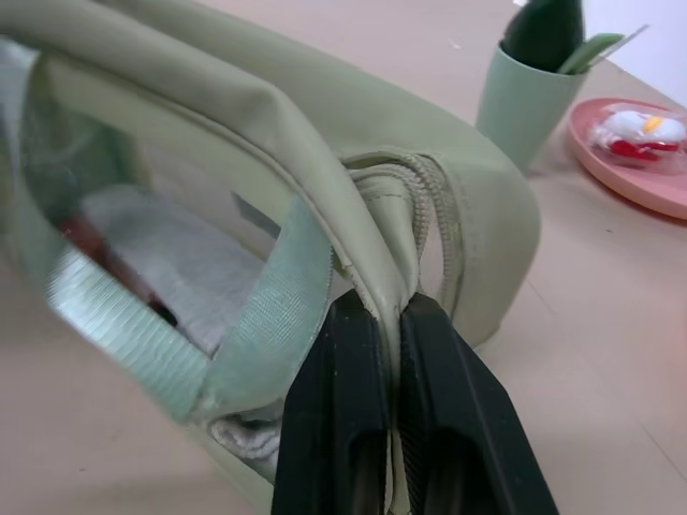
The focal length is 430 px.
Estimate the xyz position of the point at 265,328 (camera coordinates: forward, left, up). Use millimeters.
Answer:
(118, 20, -20)

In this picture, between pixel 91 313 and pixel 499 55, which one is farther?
pixel 499 55

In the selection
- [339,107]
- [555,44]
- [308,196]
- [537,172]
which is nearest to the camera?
[308,196]

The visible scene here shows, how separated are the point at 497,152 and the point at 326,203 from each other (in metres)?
0.057

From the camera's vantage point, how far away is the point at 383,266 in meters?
0.083

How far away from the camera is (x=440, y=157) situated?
110 mm

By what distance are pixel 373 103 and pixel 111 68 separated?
7.7 centimetres

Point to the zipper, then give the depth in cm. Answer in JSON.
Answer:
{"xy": [425, 215], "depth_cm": 10.5}

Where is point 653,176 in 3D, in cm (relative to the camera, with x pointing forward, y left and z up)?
(39.6, -29.8, 7.7)

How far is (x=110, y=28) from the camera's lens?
0.121 metres

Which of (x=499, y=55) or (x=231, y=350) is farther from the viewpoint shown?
(x=499, y=55)

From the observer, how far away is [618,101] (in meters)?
0.439

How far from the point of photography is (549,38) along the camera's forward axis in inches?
11.23

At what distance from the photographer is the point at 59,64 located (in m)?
0.132

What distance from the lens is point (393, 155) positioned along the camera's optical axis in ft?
0.362

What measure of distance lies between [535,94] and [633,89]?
34.5 cm

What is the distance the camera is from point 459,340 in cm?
7.3

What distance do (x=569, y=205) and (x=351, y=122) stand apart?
29.3 cm
